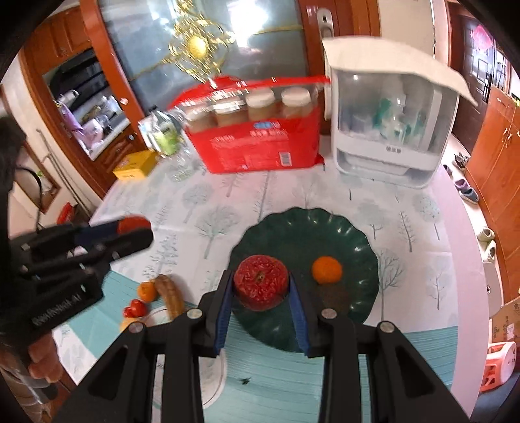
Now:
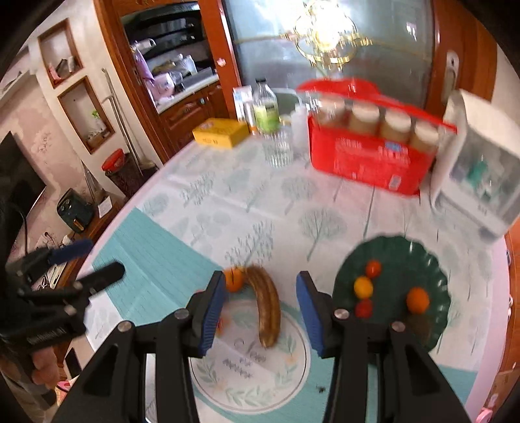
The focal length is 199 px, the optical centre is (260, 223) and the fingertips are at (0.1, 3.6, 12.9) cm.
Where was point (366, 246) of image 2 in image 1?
[255, 229]
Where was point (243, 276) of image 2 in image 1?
[155, 286]
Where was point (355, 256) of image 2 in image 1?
[244, 243]
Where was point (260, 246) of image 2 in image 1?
[167, 257]
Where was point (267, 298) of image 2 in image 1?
[169, 300]
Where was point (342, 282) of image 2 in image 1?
[233, 271]
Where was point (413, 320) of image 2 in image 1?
[324, 290]
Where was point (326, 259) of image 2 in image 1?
[222, 253]
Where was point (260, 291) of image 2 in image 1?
[165, 296]
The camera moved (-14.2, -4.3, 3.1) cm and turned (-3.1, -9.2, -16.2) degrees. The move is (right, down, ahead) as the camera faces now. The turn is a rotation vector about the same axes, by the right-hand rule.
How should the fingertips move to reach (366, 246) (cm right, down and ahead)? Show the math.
In image 1: (255, 229)
Lens distortion: too large to triangulate
Estimated depth: about 31.7 cm
Right of the camera: about 18.9 cm
Down from the camera: about 4.0 cm
From the fingertips = (right, down, depth) - fingertips = (18.9, 4.0, 31.7) - (0.1, 3.6, 12.9) = (18.8, 0.4, 18.8) cm
Between the fingers? no
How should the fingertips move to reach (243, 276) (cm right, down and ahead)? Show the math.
In image 1: (155, 286)
Lens distortion: too large to triangulate
Estimated depth: about 32.6 cm
Right of the camera: about -2.9 cm
Down from the camera: about 8.9 cm
From the fingertips = (right, down, depth) - fingertips = (-2.9, 8.9, 32.6) - (0.1, 3.6, 12.9) = (-3.0, 5.3, 19.7) cm
Between the fingers? no
